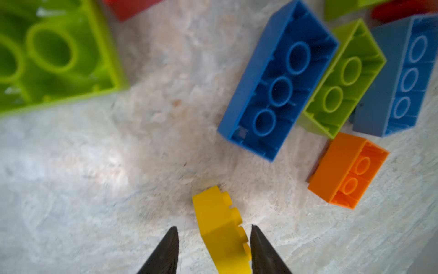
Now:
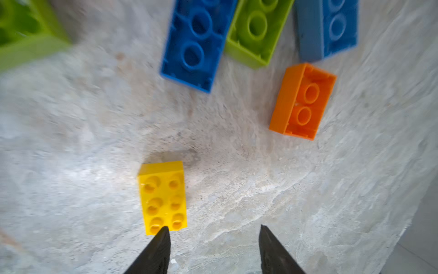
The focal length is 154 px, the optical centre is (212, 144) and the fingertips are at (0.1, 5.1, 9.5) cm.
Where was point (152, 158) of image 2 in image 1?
[185, 208]
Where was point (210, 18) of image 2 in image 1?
[291, 88]
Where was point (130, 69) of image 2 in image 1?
[184, 117]
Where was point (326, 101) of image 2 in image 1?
[373, 174]
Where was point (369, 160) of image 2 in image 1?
[385, 218]
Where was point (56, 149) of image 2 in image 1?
[83, 194]
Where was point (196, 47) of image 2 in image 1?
[269, 115]
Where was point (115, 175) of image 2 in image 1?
[143, 223]
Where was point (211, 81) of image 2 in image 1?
[277, 150]
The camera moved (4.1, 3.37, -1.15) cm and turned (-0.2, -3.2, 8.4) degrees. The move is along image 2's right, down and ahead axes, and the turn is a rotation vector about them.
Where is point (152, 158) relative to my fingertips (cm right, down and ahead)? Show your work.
In image 1: (185, 208)
Lens distortion: small
Without the rotation = (185, 208) rotated by (0.2, 3.2, -8.4) degrees = (203, 210)
Disparity in y = 210 - 158 = 52 px
Pixels from centre = 210 - 144 = 66 px
Depth = (focal length · move down - pixels from centre · move ahead) / disparity = (154 · 3.37 - 66 · (-1.15)) / 52 = (518.98 - (-75.9)) / 52 = 594.88 / 52 = 11.4 cm
Right of the camera = (x - centre x) · depth / focal length = (152 - 212) · 11.4 / 154 = -4.4 cm
Down from the camera = (y - centre y) · depth / focal length = (158 - 144) · 11.4 / 154 = 1.0 cm
Offset = (right, down, depth) - fingertips = (-4.4, 1.0, 11.4) - (0.1, 5.1, 9.5) = (-4.5, -4.1, 1.9) cm
If I closed now, would that point be between the fingertips? no
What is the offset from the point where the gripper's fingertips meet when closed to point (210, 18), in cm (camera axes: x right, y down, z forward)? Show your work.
In image 1: (291, 88)
Lens distortion: small
Without the rotation = (291, 88) rotated by (0.2, 3.2, -8.4) degrees = (293, 74)
Disparity in x = 293 - 210 = 83 px
Pixels from centre = 293 - 212 = 81 px
Depth = (focal length · move right - pixels from centre · move ahead) / disparity = (154 · 4.1 - 81 · (-1.15)) / 83 = (631.4 - (-93.15)) / 83 = 724.55 / 83 = 8.7 cm
Right of the camera ≈ -0.1 cm
Down from the camera ≈ -6.7 cm
Offset = (right, down, depth) - fingertips = (-0.1, -6.7, 8.7) - (0.1, 5.1, 9.5) = (-0.2, -11.8, -0.8) cm
If I closed now, would that point be between the fingertips? no
